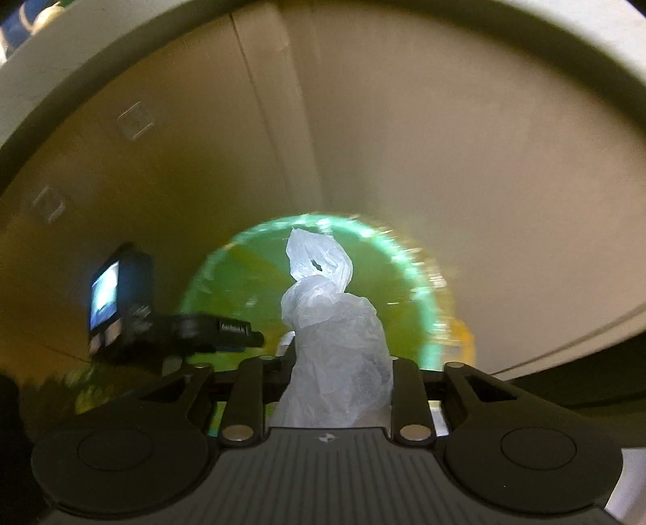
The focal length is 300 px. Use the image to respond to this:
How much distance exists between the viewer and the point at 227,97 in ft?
0.80

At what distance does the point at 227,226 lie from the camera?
36.8 cm

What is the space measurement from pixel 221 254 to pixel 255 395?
0.35 metres

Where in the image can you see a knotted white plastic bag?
(334, 335)

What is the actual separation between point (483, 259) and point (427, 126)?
0.15 m

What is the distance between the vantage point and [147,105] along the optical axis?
0.19 metres

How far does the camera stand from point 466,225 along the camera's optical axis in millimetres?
263

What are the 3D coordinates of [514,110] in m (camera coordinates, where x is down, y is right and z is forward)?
(-0.098, 0.112, 0.135)

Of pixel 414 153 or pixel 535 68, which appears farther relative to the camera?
pixel 414 153

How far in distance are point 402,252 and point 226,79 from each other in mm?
265

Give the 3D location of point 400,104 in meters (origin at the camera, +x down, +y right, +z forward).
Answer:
(-0.136, 0.058, 0.210)

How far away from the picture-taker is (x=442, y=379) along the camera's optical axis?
3.21 inches

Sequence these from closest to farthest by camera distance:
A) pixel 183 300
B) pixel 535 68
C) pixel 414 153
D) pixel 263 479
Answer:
pixel 263 479 < pixel 535 68 < pixel 414 153 < pixel 183 300

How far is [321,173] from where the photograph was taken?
39.3cm

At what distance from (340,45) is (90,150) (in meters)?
0.23

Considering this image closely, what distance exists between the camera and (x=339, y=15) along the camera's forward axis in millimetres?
167

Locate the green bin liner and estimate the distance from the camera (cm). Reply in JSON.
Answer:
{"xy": [242, 274], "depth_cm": 41.7}

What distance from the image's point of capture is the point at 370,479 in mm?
44

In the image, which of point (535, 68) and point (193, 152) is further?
point (193, 152)
